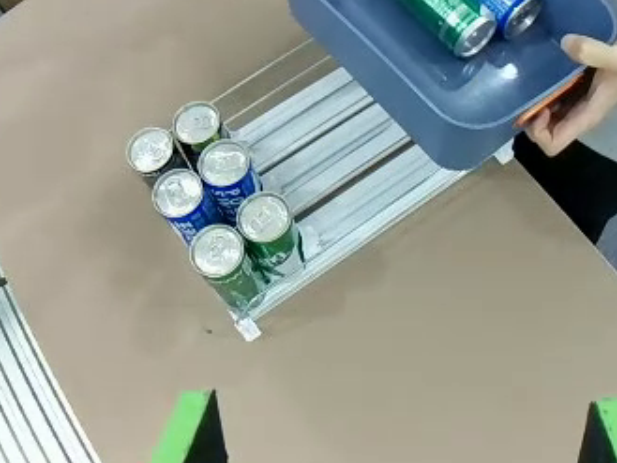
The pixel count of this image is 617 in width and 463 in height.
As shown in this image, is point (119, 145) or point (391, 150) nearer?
point (391, 150)

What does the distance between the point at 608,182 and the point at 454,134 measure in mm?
526

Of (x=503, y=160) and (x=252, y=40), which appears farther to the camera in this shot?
(x=252, y=40)

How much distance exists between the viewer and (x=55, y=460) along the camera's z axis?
33.34 inches

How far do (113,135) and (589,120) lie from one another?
59.3 centimetres

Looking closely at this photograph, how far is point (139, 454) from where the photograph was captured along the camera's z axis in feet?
2.314

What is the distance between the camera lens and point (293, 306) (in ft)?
2.449

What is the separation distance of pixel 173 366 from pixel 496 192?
1.379ft

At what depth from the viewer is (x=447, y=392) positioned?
27.22 inches

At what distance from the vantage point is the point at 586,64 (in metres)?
0.500

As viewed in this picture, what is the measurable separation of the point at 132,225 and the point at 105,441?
0.257 meters

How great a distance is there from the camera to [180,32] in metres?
0.905

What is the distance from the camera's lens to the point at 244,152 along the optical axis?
2.171 ft

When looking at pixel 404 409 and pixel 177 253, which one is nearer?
pixel 404 409

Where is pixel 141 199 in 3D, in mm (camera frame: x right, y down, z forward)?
(-207, -39, 817)

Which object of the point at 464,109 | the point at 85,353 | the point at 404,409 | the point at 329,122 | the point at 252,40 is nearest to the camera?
the point at 464,109

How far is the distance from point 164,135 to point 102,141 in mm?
199

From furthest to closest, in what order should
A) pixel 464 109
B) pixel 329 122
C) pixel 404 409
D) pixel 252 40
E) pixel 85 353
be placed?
1. pixel 252 40
2. pixel 329 122
3. pixel 85 353
4. pixel 404 409
5. pixel 464 109

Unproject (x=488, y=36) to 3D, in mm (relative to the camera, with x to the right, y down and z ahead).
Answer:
(164, -181, 590)

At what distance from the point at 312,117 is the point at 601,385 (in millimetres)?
465

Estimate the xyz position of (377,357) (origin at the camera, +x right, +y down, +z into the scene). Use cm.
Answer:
(7.3, 13.5, 71.4)

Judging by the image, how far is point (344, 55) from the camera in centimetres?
60.2

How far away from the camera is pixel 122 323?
0.762 metres
